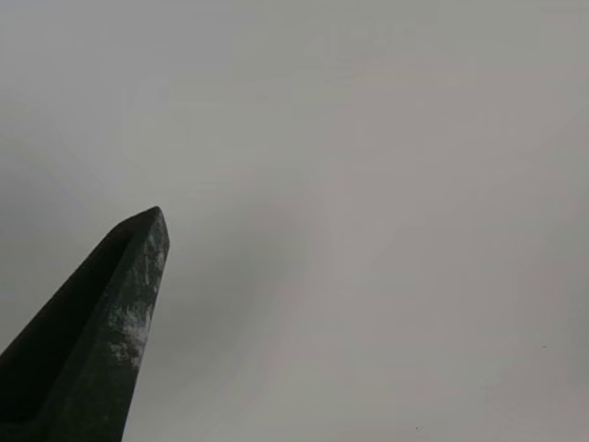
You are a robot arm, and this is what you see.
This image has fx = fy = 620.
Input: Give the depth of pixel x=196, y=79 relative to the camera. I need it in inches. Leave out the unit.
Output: 12.5
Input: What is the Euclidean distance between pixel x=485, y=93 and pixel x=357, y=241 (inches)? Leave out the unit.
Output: 3.7
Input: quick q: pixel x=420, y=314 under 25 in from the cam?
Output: Yes
